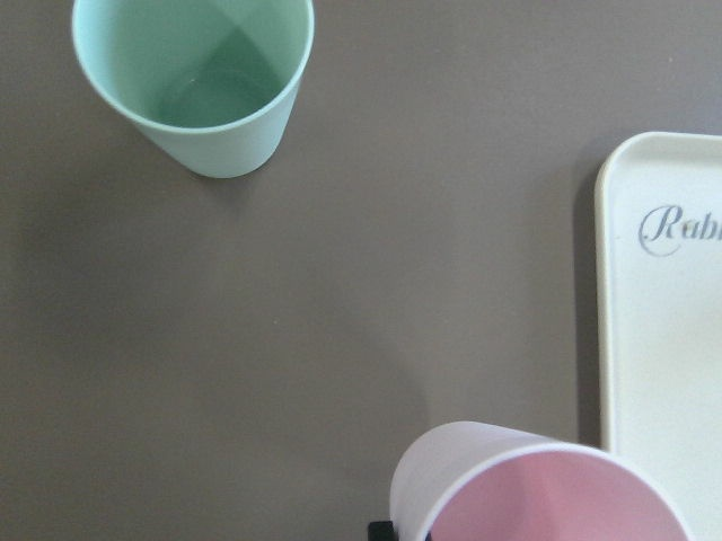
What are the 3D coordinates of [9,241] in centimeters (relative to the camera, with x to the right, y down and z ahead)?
(-15.7, -1.4, 23.4)

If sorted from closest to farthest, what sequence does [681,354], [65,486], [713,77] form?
[65,486] → [681,354] → [713,77]

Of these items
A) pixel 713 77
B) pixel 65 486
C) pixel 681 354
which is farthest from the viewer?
pixel 713 77

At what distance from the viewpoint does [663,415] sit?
0.878 ft

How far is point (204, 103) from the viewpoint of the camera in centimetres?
25.3

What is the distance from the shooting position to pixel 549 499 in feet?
0.681

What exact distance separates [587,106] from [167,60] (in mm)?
214

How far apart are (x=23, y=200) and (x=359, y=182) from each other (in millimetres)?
154

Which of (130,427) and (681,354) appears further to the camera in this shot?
(681,354)

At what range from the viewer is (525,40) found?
282 millimetres

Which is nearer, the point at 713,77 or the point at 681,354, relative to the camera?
the point at 681,354

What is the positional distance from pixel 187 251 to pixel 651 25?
0.282 meters

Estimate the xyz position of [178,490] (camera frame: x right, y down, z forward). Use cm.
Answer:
(-8.1, 9.6, 23.2)

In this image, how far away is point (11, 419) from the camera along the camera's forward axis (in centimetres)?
22.6

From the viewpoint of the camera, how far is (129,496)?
22.9 cm

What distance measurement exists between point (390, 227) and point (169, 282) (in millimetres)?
108

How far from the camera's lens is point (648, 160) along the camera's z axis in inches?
11.10

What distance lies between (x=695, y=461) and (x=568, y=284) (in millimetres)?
112

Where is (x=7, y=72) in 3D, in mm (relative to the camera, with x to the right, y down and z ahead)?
(-164, -93, 242)

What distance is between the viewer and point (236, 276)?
0.246m

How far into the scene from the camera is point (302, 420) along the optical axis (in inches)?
9.57

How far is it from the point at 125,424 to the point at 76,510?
41mm

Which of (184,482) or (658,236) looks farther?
(658,236)
